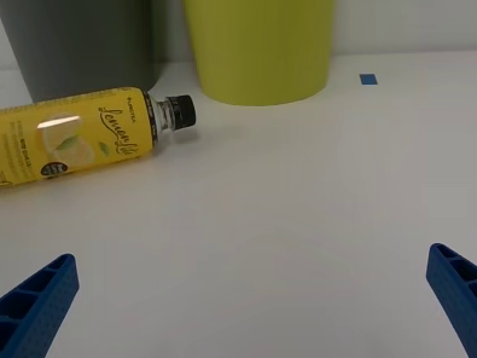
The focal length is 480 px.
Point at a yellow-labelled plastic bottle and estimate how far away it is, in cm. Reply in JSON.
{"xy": [6, 146], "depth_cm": 36.9}
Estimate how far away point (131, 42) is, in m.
0.55
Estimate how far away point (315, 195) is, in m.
0.37
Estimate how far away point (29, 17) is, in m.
0.49
